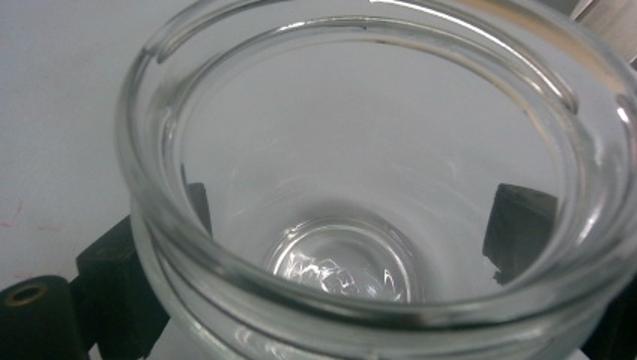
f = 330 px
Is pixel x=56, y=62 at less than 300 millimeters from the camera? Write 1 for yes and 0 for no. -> 1
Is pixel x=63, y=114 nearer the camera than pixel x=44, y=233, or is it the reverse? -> Pixel x=44, y=233.
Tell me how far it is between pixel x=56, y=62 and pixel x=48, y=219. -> I'd say 135 millimeters.
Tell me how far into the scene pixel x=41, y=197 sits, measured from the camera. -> Roughly 160 millimeters from the viewpoint.
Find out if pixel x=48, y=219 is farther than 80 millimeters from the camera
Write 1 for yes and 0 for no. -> 1
